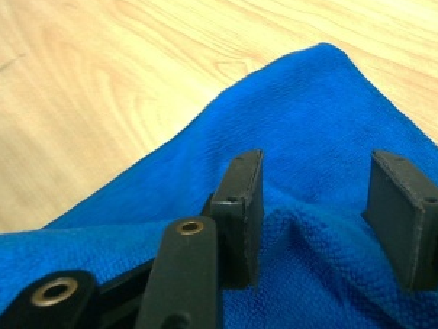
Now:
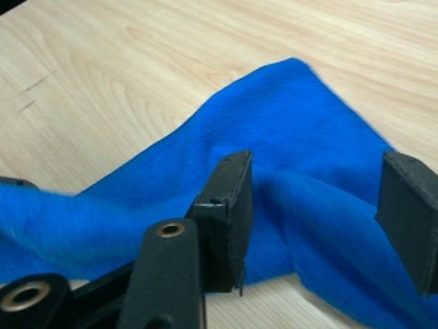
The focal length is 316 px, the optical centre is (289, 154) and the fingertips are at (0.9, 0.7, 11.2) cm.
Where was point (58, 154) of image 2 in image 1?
[24, 165]
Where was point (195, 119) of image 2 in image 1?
[199, 124]
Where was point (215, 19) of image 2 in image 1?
out of view
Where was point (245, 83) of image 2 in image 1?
[265, 76]
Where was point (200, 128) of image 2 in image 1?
[207, 137]
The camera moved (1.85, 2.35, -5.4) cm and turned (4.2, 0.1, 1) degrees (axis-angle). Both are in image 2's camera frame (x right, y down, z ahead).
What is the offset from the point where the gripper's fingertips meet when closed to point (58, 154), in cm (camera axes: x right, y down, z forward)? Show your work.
Same point in image 1: (24, 165)
Lens distortion: small
Without the rotation = (24, 165) rotated by (-4.2, -0.1, -1) degrees = (22, 193)
Shift in y = 193 - 154 = 39 px
Pixels from centre = 193 - 154 = 39 px
Depth = (focal length × move down - pixels from centre × move ahead) / shift = (316 × 2.35 - 39 × (-5.4)) / 39 = (742.6 - (-210.6)) / 39 = 953.2 / 39 = 24.4 cm
Right of the camera ≈ -18.0 cm
Down from the camera ≈ 0.0 cm
From the fingertips = (right, down, depth) - fingertips = (-18.0, 0.0, 24.4) - (0.9, 0.7, 11.2) = (-18.9, -0.7, 13.2) cm
Is that point where the fingertips would close? no
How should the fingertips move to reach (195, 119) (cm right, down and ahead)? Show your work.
Same point in image 1: (199, 124)
Lens distortion: small
Without the rotation = (199, 124) rotated by (-4.2, -0.1, -1) degrees = (198, 149)
Shift in y = 149 - 119 = 30 px
Pixels from centre = 149 - 154 = -5 px
Depth = (focal length × move down - pixels from centre × move ahead) / shift = (316 × 2.35 - (-5) × (-5.4)) / 30 = (742.6 - 27) / 30 = 715.6 / 30 = 23.9 cm
Right of the camera = (x - centre x) × depth / focal length = (195 - 289) × 23.9 / 316 = -7.1 cm
Down from the camera = (y - centre y) × depth / focal length = (119 - 154) × 23.9 / 316 = -2.6 cm
From the fingertips = (right, down, depth) - fingertips = (-7.1, -2.6, 23.9) - (0.9, 0.7, 11.2) = (-8.0, -3.3, 12.7) cm
Is that point where the fingertips would close? no
